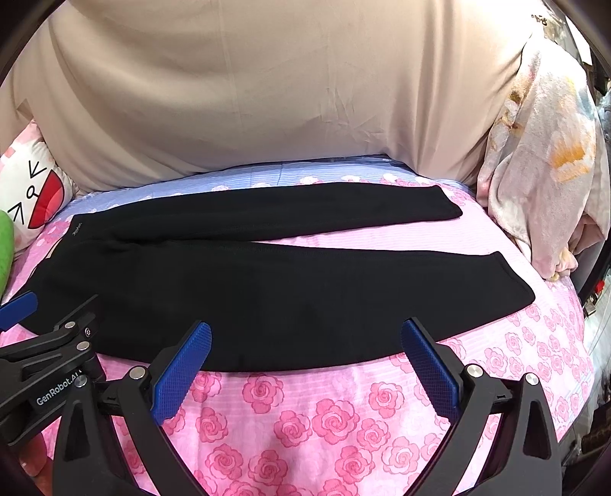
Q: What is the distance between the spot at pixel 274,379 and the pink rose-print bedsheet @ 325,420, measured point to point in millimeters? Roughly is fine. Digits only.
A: 66
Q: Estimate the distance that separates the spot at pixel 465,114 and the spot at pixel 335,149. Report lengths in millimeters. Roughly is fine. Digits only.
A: 362
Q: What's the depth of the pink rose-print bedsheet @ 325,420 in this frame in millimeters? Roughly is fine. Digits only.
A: 186
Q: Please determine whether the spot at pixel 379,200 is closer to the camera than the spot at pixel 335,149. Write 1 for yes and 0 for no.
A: 1
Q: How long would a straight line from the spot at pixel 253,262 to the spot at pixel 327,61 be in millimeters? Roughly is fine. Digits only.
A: 392
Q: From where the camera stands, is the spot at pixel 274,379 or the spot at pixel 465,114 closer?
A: spot at pixel 274,379
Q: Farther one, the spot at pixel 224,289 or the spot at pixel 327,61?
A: spot at pixel 327,61
